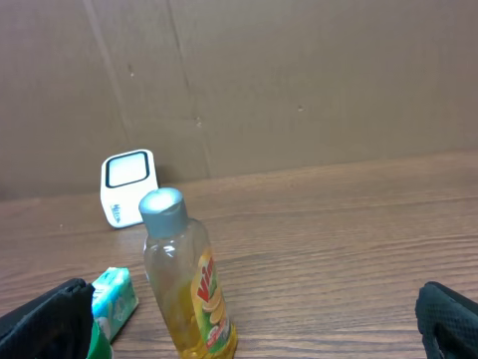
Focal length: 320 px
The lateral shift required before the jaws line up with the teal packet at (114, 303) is one hundred fifty millimetres to the left.
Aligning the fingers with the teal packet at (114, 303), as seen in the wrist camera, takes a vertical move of one hundred seventy-six millimetres down.
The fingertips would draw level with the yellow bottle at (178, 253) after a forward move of one hundred thirteen millimetres.
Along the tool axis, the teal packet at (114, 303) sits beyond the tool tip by one hundred sixty-seven millimetres.
